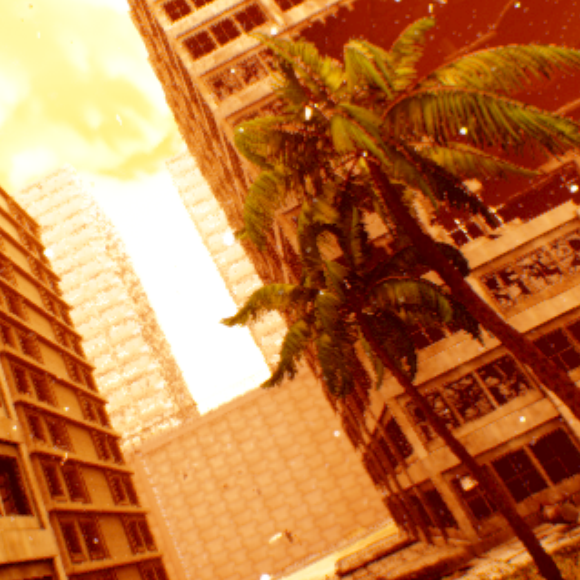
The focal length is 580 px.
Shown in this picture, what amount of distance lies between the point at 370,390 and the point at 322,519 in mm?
42573

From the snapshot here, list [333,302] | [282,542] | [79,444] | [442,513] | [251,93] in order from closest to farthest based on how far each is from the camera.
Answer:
[333,302], [442,513], [251,93], [79,444], [282,542]

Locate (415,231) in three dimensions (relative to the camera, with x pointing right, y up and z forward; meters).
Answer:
(2.34, 1.13, 12.12)

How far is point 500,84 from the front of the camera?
12823 mm

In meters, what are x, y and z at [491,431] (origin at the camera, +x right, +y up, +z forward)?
(6.86, -5.06, 21.97)

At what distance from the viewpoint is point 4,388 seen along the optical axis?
14971 mm

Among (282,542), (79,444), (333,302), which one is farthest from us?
(282,542)

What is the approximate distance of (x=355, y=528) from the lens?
62582 millimetres

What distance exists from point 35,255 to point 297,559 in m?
41.5

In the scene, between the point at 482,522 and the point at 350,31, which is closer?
the point at 482,522

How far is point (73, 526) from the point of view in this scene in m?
28.3

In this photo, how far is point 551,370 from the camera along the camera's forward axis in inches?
405

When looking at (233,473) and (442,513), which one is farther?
(233,473)

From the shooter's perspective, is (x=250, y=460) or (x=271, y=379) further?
(x=250, y=460)

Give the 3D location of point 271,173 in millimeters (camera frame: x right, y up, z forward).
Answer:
(-504, 2485, 12672)

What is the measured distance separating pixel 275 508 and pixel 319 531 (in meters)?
5.10

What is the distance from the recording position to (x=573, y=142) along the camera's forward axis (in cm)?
1182

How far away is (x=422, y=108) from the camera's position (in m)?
11.4

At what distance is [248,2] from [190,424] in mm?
48910

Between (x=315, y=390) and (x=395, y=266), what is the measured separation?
186ft

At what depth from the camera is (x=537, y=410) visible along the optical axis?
22.2 metres

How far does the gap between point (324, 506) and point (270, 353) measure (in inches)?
890

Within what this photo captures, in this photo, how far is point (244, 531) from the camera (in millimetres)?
62871
